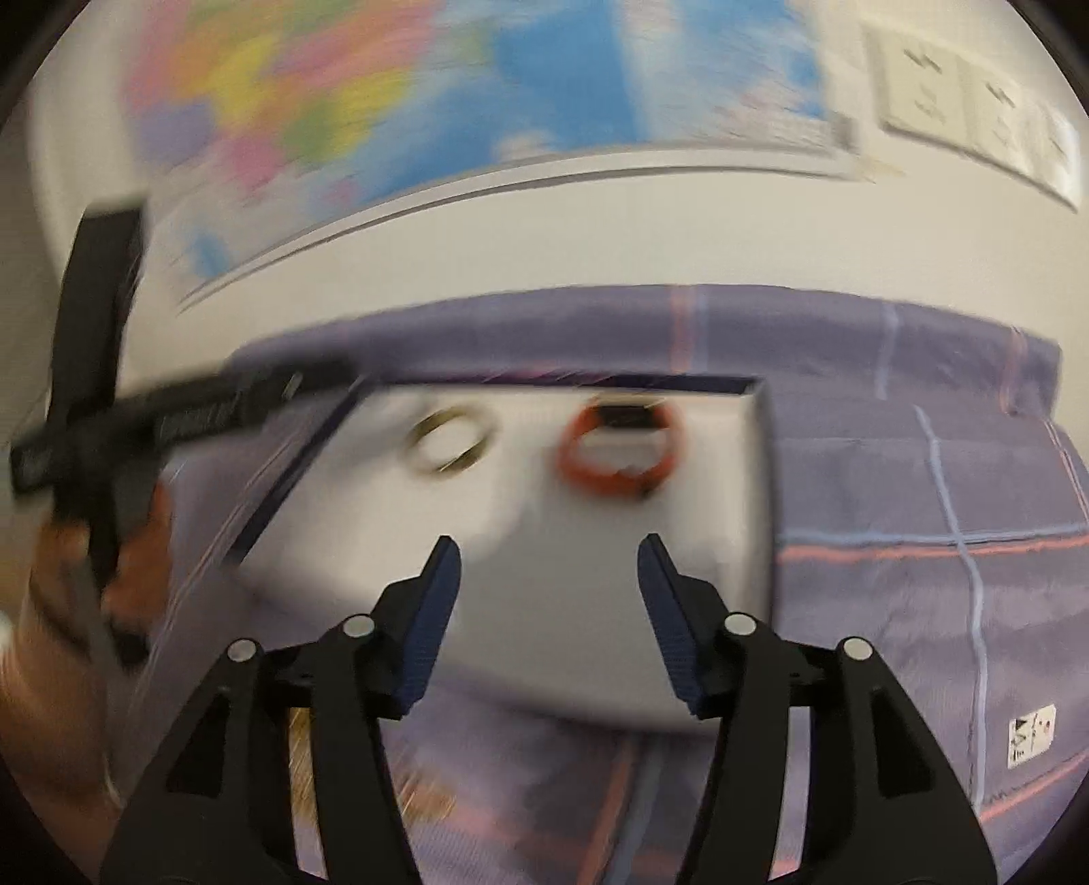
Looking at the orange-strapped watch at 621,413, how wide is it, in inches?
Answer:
About 2.6 inches across.
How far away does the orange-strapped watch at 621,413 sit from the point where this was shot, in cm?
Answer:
Depth: 24.2 centimeters.
